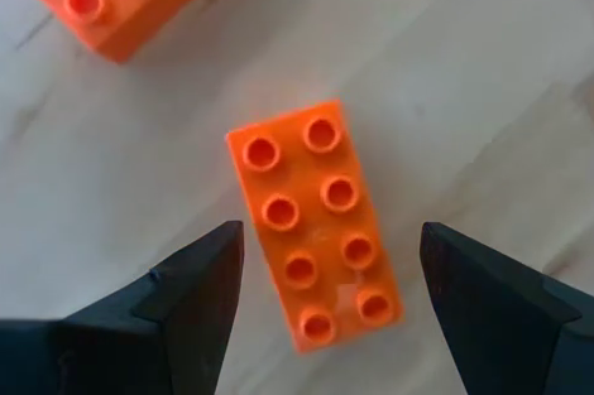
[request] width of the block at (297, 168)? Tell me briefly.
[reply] The block at (297, 168): about 1.2 inches.
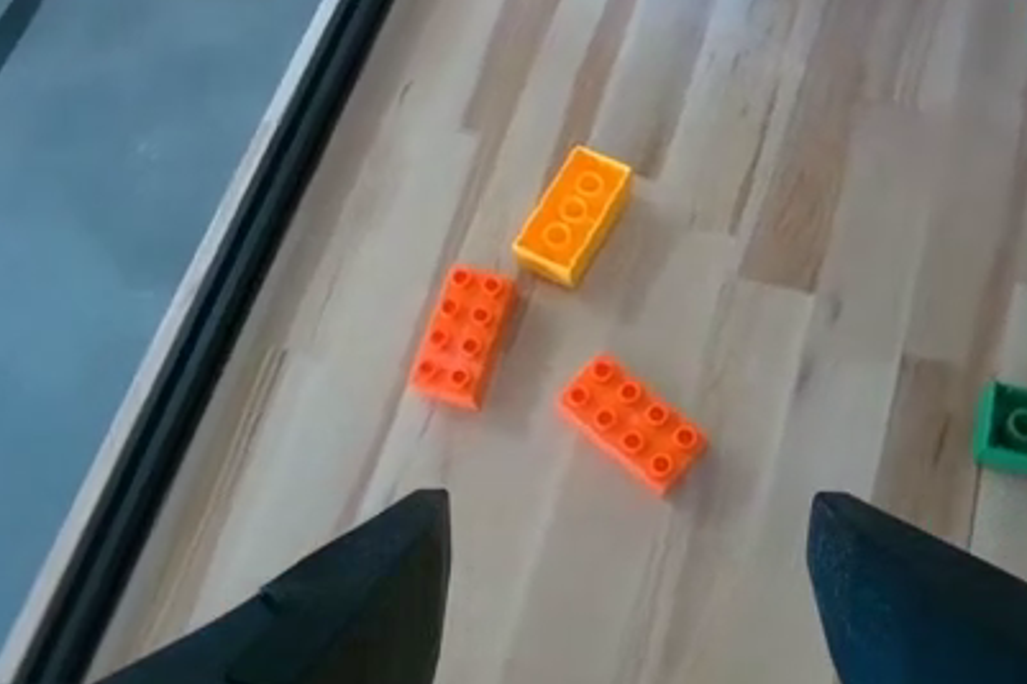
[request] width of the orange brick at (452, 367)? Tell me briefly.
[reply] The orange brick at (452, 367): about 1.3 inches.
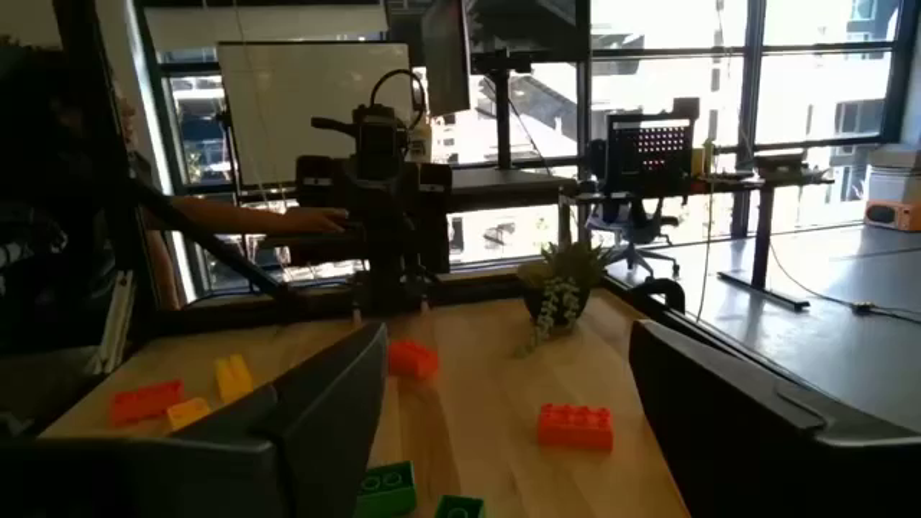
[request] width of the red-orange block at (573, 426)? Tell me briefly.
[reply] The red-orange block at (573, 426): about 1.3 inches.
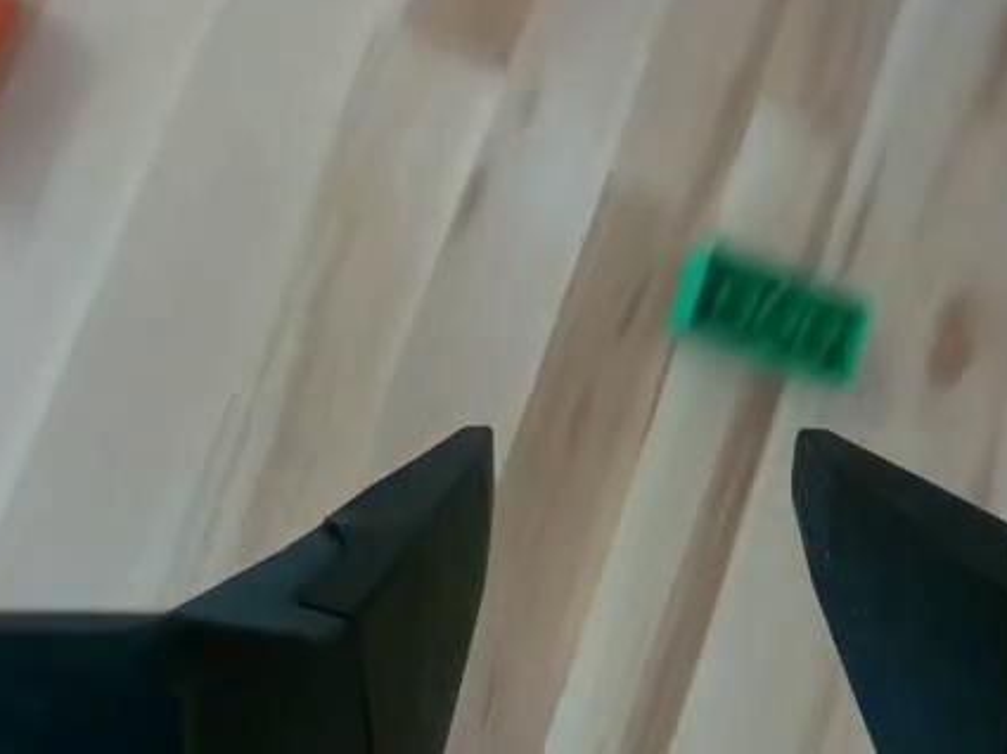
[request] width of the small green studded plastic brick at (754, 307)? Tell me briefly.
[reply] The small green studded plastic brick at (754, 307): about 1.2 inches.
